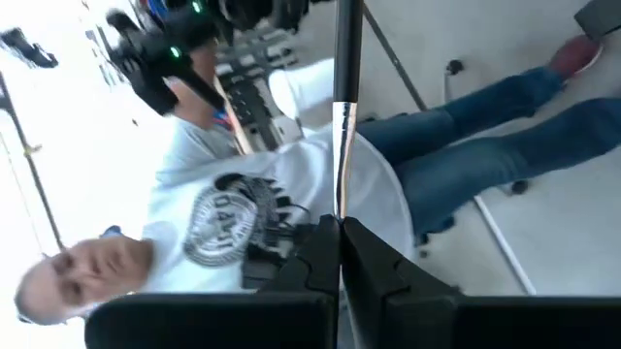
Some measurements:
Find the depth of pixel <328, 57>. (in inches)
around 103.7 in
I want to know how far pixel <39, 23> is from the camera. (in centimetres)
around 354.6 cm
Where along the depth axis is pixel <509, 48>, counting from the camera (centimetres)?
around 120.1 cm
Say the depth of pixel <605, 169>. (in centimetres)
around 111.7 cm
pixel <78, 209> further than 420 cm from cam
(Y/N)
N
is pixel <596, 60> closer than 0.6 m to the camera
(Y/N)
N
